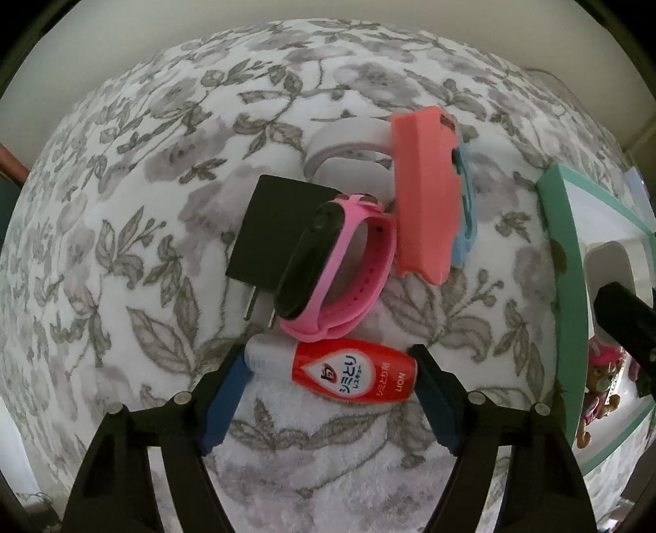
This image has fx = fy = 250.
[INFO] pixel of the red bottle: [355, 375]
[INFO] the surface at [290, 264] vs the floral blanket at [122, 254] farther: floral blanket at [122, 254]
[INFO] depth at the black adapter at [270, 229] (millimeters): 104
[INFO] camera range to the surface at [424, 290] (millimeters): 125
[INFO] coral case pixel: [424, 192]
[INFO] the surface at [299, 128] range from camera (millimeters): 148
